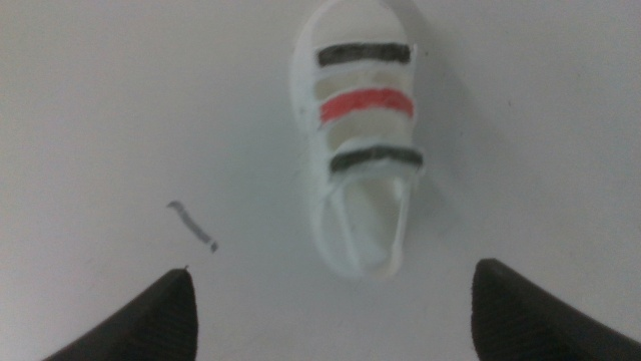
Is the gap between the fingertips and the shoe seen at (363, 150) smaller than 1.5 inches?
no
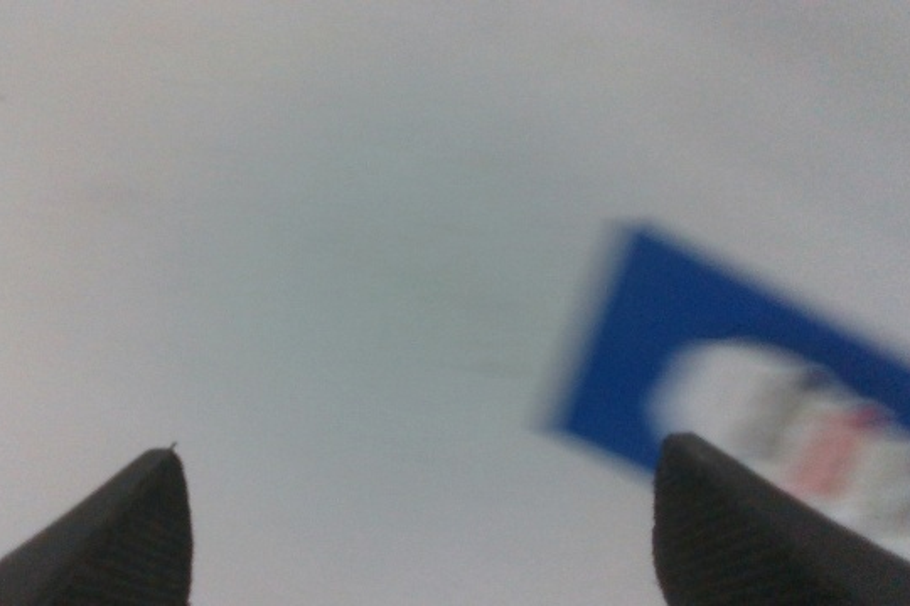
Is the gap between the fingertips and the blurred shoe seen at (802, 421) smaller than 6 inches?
no
